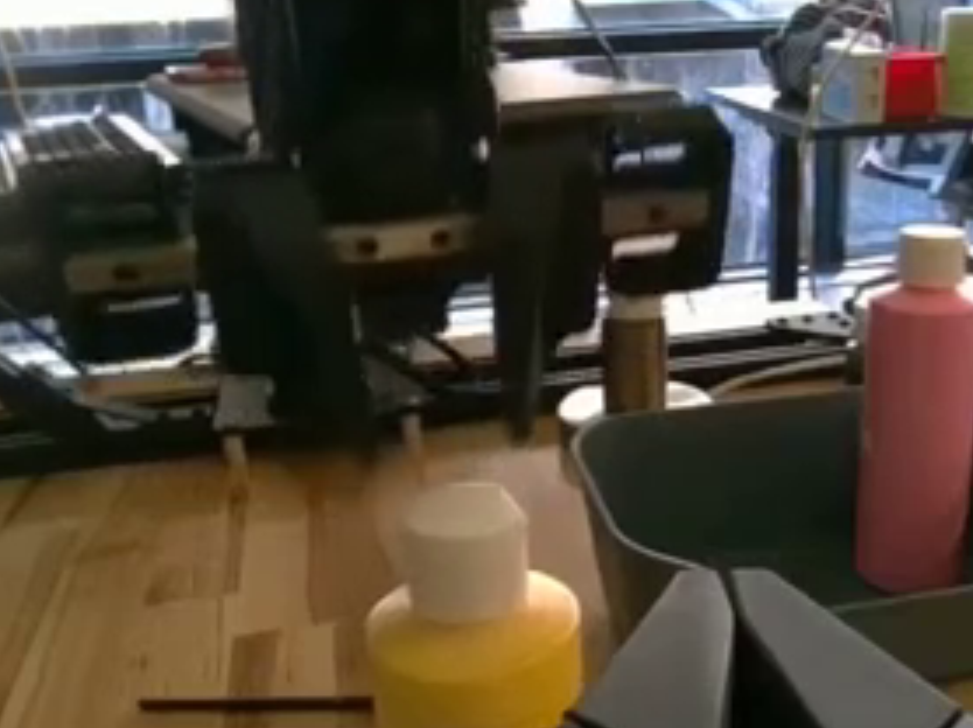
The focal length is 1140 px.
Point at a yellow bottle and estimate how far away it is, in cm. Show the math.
Pixel: (467, 631)
Edge pixels: (372, 670), (579, 670)
Size in pixels = 579 - 372 = 207 px
True size ≈ 4.5 cm
Distance = focal length × true size / size in pixels = 1140 × 4.5 / 207 = 24.8 cm
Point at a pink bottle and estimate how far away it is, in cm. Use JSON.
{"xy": [929, 316], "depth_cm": 46.8}
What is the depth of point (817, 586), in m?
0.525
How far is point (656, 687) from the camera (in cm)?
7.8
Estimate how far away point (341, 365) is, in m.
0.259
